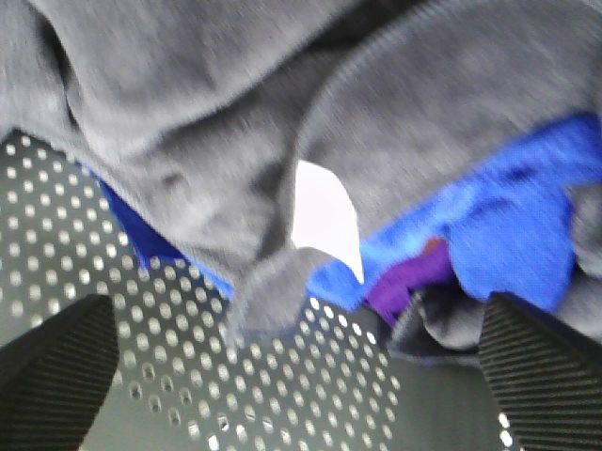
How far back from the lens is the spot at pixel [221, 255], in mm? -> 249 millimeters
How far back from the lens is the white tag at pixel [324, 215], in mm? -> 171 millimeters
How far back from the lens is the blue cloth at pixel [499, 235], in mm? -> 200 millimeters
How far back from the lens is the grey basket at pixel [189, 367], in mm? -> 242 millimeters
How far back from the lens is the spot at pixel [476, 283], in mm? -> 217 millimeters
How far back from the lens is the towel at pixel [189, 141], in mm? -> 181 millimeters
